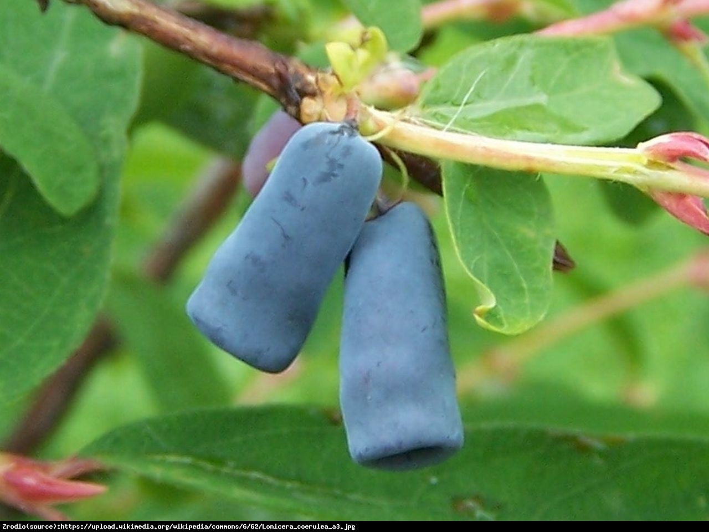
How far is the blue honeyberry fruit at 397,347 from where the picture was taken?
approximately 12.4 cm

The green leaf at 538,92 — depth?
approximately 14.0 cm

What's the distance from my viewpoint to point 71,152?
approximately 15.0 cm

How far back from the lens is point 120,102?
approximately 15.8 cm

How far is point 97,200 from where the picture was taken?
approximately 15.5 cm

